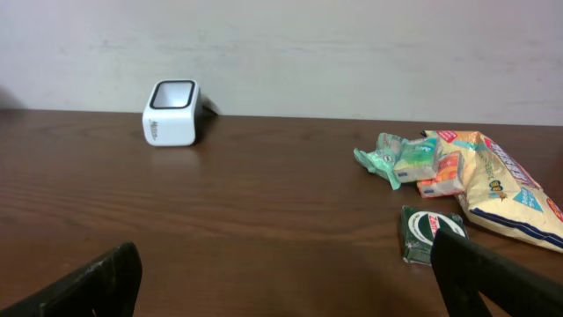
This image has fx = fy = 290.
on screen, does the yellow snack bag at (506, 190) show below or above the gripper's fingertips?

above

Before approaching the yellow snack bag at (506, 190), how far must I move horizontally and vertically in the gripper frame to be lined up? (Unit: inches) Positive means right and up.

[9.8, -3.6]

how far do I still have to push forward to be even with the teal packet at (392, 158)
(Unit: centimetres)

31.0

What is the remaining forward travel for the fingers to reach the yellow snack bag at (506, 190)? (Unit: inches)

7.8

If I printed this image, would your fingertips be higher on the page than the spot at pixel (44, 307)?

yes

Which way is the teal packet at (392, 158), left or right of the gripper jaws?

right

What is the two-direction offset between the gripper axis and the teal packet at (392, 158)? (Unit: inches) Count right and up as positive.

[6.5, -4.1]

